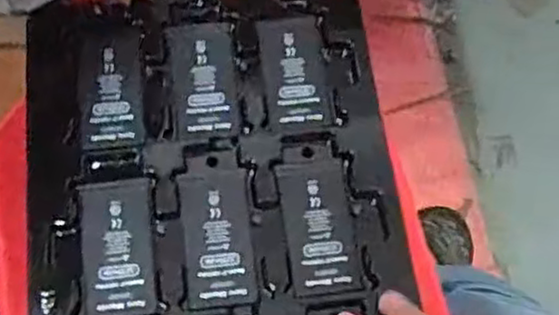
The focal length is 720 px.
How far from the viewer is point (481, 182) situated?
1046mm

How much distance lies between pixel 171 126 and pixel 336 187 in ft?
0.367

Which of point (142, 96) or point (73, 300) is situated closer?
point (73, 300)

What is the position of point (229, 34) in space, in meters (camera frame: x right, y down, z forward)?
(-0.034, -0.083, 0.487)

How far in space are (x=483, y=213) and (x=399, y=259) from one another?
62.7 cm

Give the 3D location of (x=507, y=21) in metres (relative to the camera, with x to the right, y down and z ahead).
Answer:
(0.368, -0.219, 1.166)

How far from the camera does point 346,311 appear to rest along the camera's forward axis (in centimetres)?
42.5

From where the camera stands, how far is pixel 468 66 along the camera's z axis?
115.2cm

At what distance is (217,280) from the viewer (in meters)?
0.429

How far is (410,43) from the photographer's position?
1072 mm

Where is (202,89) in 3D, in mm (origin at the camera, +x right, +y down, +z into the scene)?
(-50, -45, 472)

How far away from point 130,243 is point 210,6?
172 mm

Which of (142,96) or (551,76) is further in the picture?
(551,76)

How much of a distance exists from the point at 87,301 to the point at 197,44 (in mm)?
181

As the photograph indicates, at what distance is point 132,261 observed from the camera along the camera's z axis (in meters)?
0.431

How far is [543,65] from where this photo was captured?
3.734 ft

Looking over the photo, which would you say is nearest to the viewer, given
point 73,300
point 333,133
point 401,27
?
point 73,300

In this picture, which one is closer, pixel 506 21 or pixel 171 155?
pixel 171 155

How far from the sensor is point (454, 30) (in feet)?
3.651

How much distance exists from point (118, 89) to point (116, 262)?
0.115 meters

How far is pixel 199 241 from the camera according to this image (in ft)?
1.436

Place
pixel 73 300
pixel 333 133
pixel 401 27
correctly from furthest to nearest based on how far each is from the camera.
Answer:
1. pixel 401 27
2. pixel 333 133
3. pixel 73 300

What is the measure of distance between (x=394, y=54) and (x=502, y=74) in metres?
0.206
